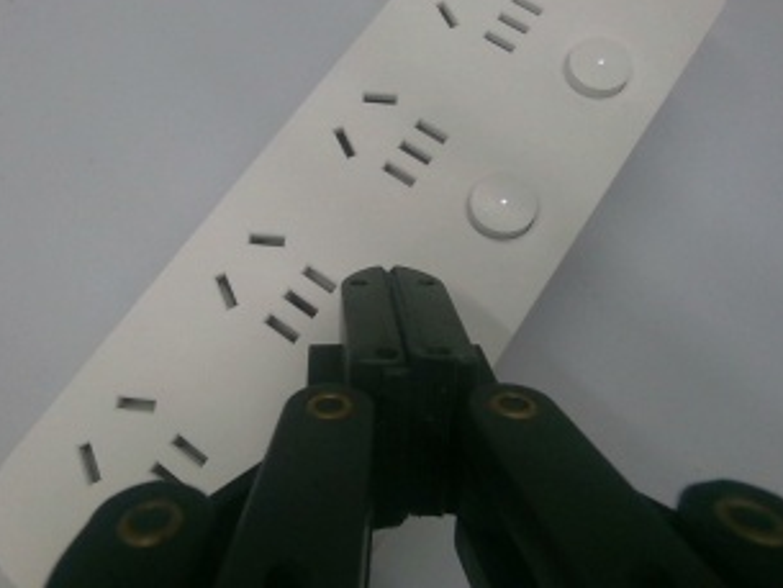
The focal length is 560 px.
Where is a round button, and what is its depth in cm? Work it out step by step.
Position in the image: (599, 60)
Opposite edges: (566, 68), (630, 68)
Span in the image = 630 − 566 = 64 px
Real span ≈ 1.4 cm
Depth = focal length × real span ÷ span in the image = 560 × 1.4 ÷ 64 = 12.2 cm
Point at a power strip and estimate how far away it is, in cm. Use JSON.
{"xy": [440, 165], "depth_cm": 11.8}
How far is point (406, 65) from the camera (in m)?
0.13
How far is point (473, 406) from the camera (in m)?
0.07
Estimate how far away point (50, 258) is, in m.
0.15
